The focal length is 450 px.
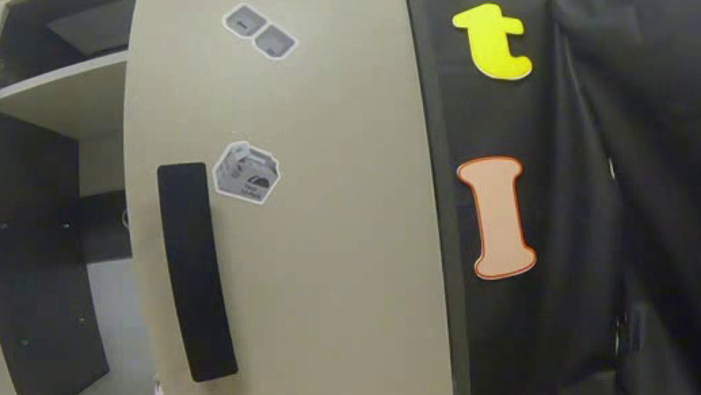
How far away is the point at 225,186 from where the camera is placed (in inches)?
11.76

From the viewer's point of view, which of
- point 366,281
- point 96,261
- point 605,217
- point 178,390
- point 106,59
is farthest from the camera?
point 605,217

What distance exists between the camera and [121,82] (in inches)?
17.71

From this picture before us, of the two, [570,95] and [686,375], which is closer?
[686,375]

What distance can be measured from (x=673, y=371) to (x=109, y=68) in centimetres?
122.0

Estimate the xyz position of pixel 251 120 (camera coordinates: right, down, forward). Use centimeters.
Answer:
(-7.4, -6.7, 31.3)

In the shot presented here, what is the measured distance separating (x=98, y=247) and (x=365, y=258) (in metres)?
0.504

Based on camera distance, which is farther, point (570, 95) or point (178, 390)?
point (570, 95)

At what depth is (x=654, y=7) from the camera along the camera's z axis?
0.737 meters

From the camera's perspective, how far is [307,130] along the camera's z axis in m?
0.329

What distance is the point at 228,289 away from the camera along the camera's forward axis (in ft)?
0.944

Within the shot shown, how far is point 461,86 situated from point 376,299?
825mm

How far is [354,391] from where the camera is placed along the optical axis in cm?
30.7

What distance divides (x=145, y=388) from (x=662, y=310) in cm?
107.5

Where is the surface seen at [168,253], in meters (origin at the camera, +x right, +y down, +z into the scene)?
(-0.118, 0.036, 0.260)

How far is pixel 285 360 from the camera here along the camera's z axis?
293 mm

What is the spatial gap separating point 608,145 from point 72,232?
119.1cm

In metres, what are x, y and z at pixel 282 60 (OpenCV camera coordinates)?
(-0.055, -0.127, 0.330)

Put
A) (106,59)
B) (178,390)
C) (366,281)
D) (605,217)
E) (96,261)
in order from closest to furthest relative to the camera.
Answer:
1. (178,390)
2. (366,281)
3. (106,59)
4. (96,261)
5. (605,217)

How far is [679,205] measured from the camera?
0.749 meters

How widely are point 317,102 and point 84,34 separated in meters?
0.505

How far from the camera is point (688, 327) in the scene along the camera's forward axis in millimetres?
704

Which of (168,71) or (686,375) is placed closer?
(168,71)
